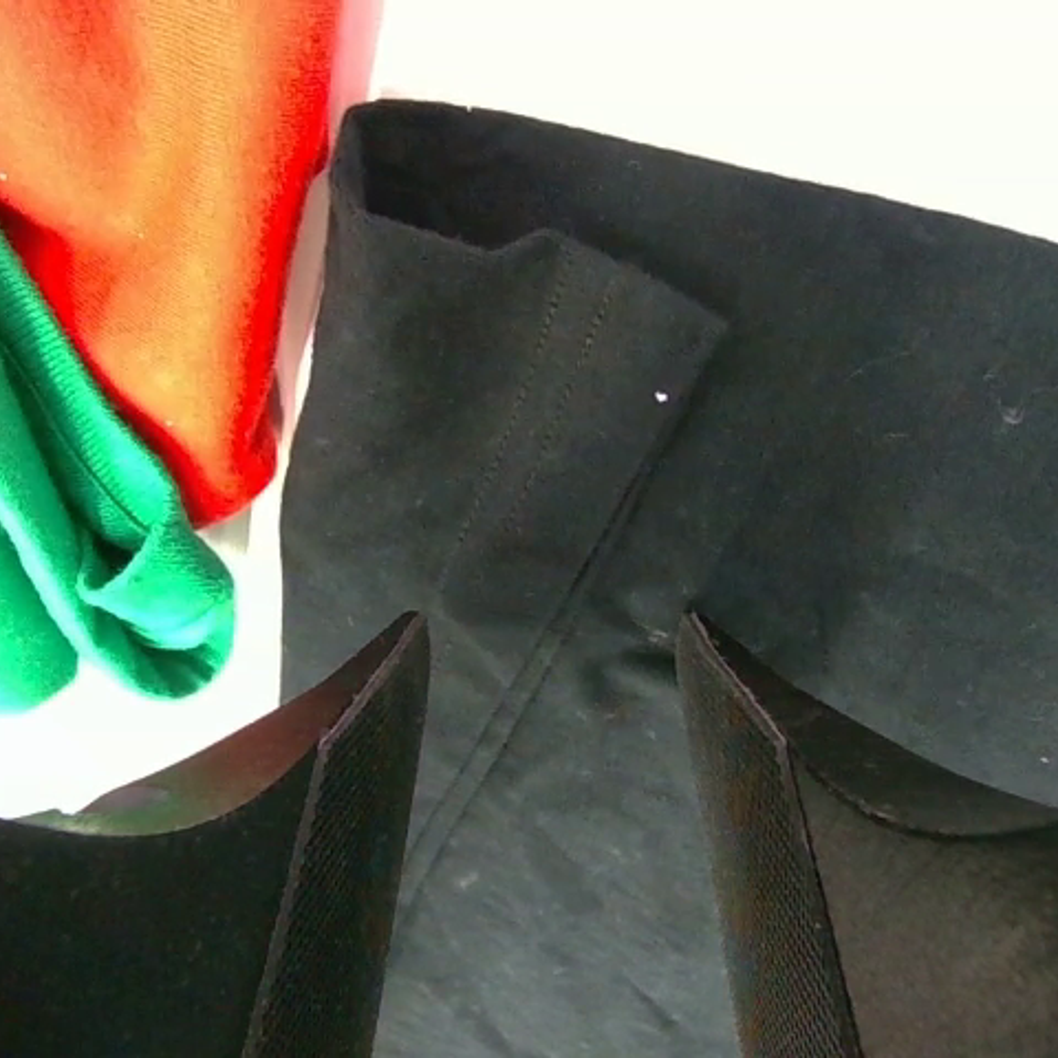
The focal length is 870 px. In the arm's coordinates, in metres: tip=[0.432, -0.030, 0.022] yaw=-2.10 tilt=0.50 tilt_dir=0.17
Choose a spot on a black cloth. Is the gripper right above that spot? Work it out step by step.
Black cloth: pixel (944, 457)
Where the gripper would land: (569, 609)
Gap right in the image ~ 0.056 m
Gap up in the image ~ 0.039 m
Image right, in the arm's axes = (cos(yaw), sin(yaw)) = (cos(-2.10), sin(-2.10)) = (-0.505, -0.863)
Image up, in the arm's axes = (-sin(yaw), cos(yaw)) = (0.863, -0.505)
Move = gap right * image right + gap up * image up = 0.056 * (-0.505, -0.863) + 0.039 * (0.863, -0.505) = (0.005, -0.068) m
Goal = tip + move = (0.432, -0.030) + (0.005, -0.068) = (0.437, -0.098) m
Distance to move = sqrt(0.005**2 + (-0.068)**2) = 0.068 m
Lined up (within 0.02 m)? 0.068 >= 0.02, so no
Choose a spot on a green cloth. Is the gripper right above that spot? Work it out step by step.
Green cloth: pixel (31, 545)
Where the gripper would land: (569, 609)
Gap right in the image ~ -0.073 m
Gap up in the image ~ 0.023 m
Image right, in the arm's axes = (cos(yaw), sin(yaw)) = (cos(-2.10), sin(-2.10)) = (-0.505, -0.863)
Image up, in the arm's axes = (-sin(yaw), cos(yaw)) = (0.863, -0.505)
Move = gap right * image right + gap up * image up = -0.073 * (-0.505, -0.863) + 0.023 * (0.863, -0.505) = (0.057, 0.051) m
Goal = tip + move = (0.432, -0.030) + (0.057, 0.051) = (0.489, 0.021) m
Distance to move = sqrt(0.057**2 + 0.051**2) = 0.076 m
Lined up (within 0.02 m)? 0.076 >= 0.02, so no
